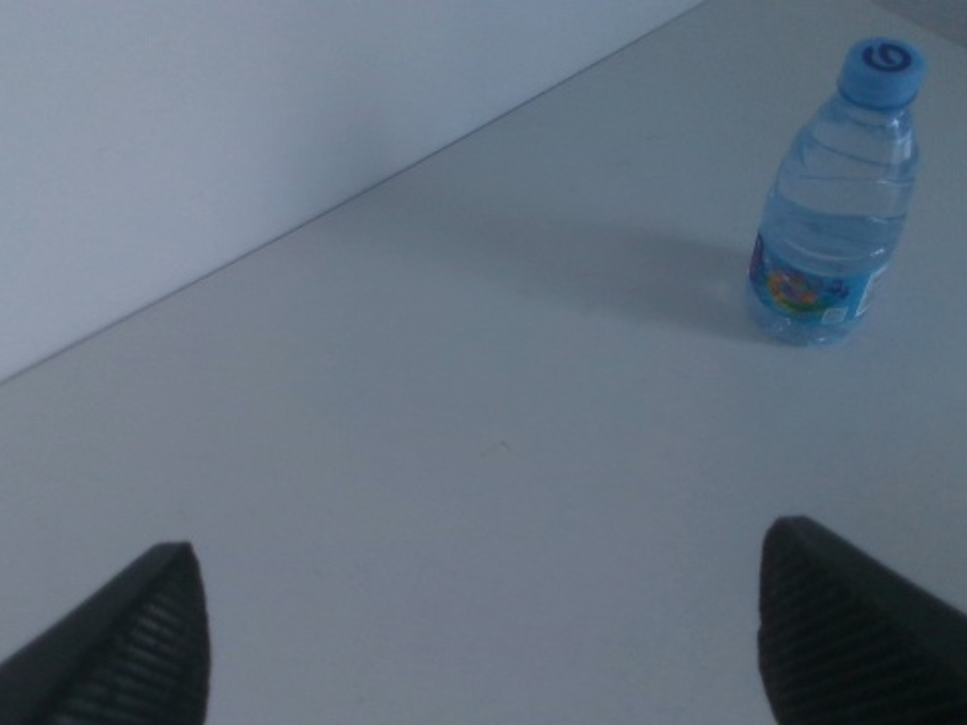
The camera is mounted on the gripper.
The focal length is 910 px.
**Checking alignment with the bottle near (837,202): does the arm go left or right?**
right

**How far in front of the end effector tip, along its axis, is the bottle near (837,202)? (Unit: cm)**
31.7

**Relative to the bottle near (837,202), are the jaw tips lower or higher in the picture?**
lower

